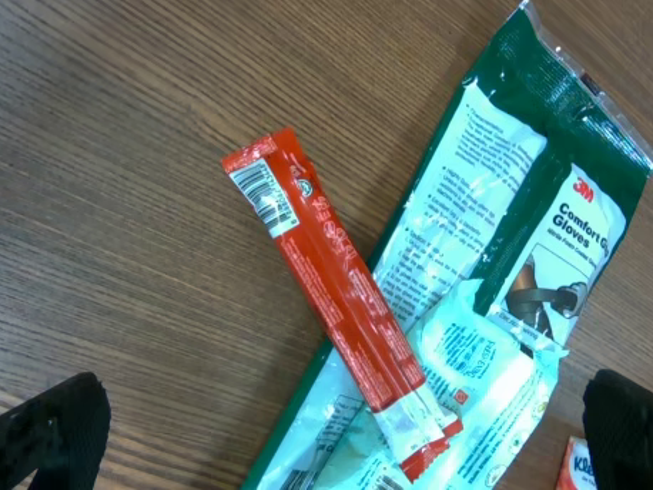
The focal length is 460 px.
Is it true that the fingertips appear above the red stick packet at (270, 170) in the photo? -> no
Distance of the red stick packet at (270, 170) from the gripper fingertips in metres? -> 0.118
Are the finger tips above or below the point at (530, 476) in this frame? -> above
